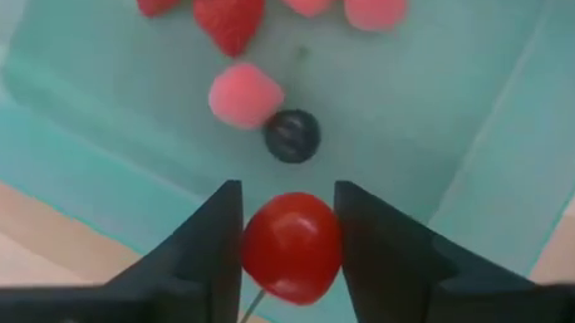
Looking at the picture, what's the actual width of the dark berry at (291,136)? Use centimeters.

2.5 centimeters

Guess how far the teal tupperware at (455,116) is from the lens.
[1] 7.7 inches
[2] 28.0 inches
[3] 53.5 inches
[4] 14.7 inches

1

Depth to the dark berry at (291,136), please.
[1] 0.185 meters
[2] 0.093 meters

1

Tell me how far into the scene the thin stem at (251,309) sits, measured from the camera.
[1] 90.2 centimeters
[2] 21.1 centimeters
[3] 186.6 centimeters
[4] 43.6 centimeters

2

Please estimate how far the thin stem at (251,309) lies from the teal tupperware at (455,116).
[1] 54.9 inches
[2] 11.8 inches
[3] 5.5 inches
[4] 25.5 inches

3

